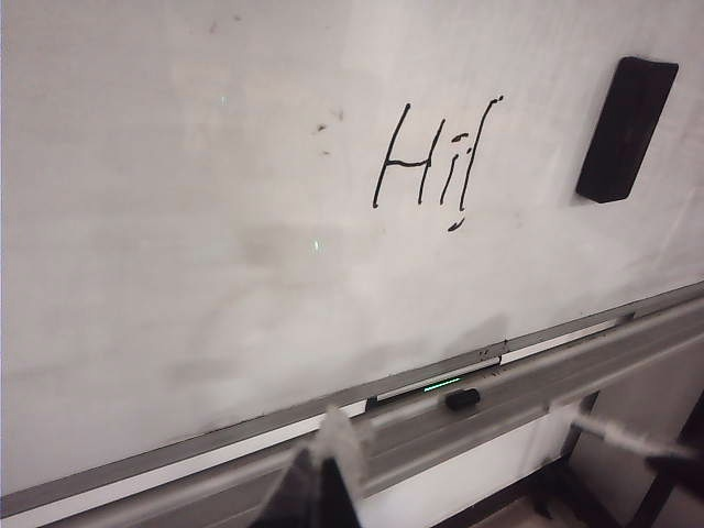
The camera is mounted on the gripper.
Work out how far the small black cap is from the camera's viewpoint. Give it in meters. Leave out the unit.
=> 0.502
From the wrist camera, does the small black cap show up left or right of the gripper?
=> right
